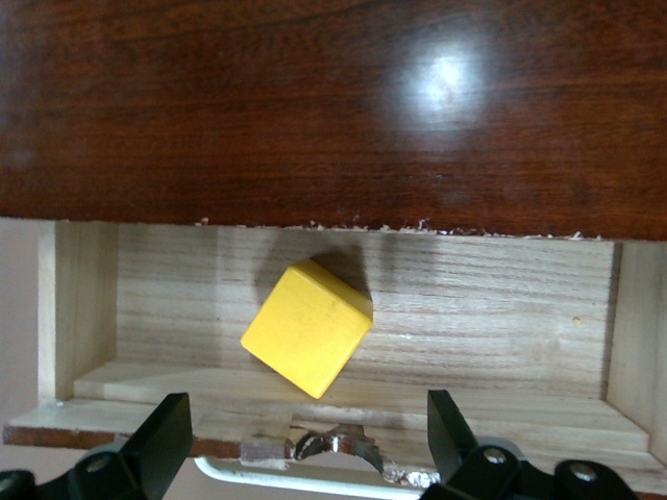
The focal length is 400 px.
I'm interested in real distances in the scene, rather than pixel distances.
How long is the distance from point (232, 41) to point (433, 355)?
0.195 meters

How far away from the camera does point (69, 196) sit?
16.8 centimetres

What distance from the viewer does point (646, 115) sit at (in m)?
0.143

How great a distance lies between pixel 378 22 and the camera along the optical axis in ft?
0.497

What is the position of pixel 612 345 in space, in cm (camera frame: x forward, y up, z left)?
(22.9, -5.4, -15.9)

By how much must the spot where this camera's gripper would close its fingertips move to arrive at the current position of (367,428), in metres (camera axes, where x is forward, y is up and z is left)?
(0.042, -0.031, -0.027)

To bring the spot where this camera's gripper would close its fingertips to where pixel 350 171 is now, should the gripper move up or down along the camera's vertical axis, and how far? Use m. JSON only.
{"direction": "up", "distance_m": 0.091}

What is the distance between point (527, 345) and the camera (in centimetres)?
23.6

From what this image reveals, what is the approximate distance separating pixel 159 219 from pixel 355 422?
0.453 ft

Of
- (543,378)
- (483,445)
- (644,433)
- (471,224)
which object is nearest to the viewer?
(483,445)

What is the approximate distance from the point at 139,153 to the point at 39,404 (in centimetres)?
14.9

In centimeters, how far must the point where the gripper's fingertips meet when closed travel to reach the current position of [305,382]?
3.6

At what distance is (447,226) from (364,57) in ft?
0.235

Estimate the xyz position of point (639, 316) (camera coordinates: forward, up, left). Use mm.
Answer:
(210, -34, -159)

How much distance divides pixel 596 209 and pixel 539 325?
108 mm

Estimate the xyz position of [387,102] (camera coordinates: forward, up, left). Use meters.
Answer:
(0.152, 0.057, -0.019)

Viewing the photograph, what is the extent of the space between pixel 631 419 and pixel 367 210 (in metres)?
0.184

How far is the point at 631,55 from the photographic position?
0.468 feet

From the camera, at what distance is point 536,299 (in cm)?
23.4

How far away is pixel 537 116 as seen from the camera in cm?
14.7

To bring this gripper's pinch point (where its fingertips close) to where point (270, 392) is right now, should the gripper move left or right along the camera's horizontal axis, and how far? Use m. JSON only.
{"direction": "left", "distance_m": 0.026}

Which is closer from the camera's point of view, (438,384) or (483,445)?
(483,445)

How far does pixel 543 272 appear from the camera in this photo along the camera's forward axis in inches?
9.14

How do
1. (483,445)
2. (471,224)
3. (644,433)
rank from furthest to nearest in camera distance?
1. (644,433)
2. (471,224)
3. (483,445)

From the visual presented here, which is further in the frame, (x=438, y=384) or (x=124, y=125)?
(x=438, y=384)

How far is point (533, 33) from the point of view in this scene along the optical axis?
14.6cm

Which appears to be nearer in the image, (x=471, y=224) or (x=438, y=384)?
(x=471, y=224)
